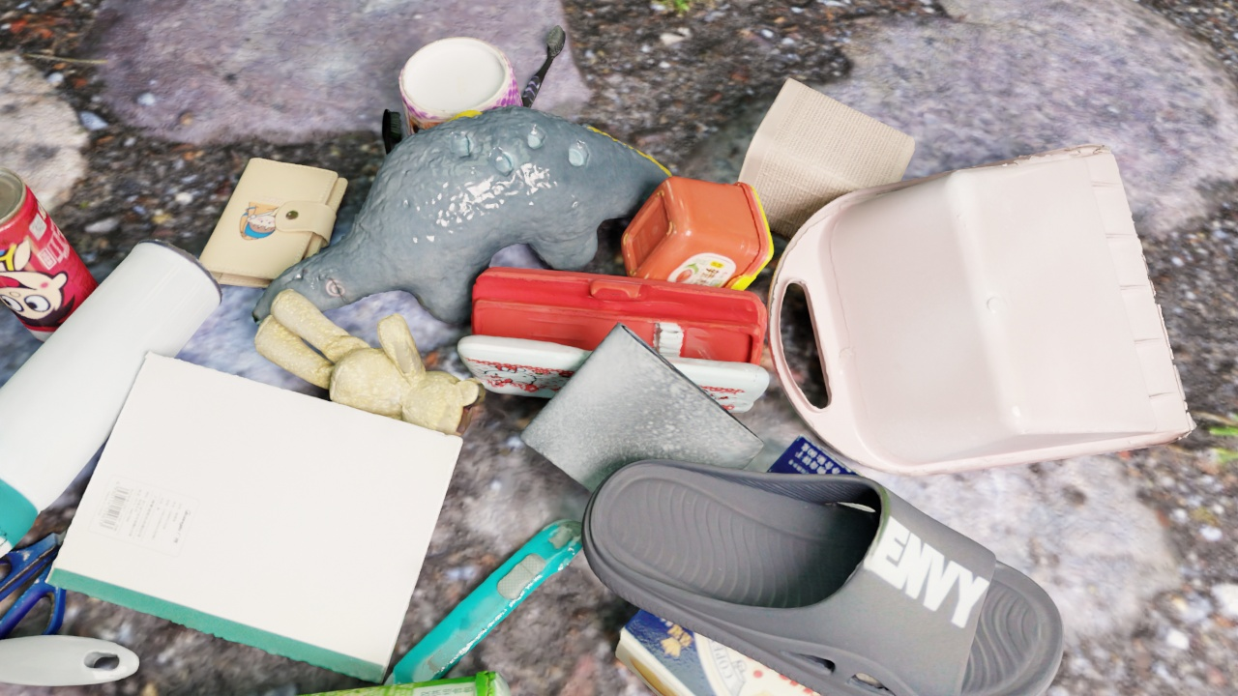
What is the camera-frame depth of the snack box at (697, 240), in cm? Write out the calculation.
Edge pixels: (620, 240), (772, 240)
Physical size parallel to the image plane ≈ 10.8 cm
Size in the image = 772 − 620 = 152 px
Focal length ≈ 890 px
Distance from the camera = focal length × physical size / size in the image = 890 × 10.8 / 152 = 63.2 cm
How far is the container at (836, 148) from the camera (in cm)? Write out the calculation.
Edge pixels: (765, 115), (900, 180)
Physical size parallel to the image plane ≈ 11.7 cm
Size in the image = √((900 − 765)² + (180 − 115)²) = 150 px
Distance from the camera = focal length × physical size / size in the image = 890 × 11.7 / 150 = 69.4 cm
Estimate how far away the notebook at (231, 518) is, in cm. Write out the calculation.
Edge pixels: (96, 463), (422, 566)
Physical size parallel to the image plane ≈ 20.6 cm
Size in the image = √((422 − 96)² + (566 − 463)²) = 342 px
Distance from the camera = focal length × physical size / size in the image = 890 × 20.6 / 342 = 53.6 cm
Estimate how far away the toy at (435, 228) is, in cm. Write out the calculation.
Edge pixels: (253, 318), (623, 143)
Physical size parallel to the image plane ≈ 29.2 cm
Size in the image = √((623 − 253)² + (318 − 143)²) = 409 px
Distance from the camera = focal length × physical size / size in the image = 890 × 29.2 / 409 = 63.5 cm
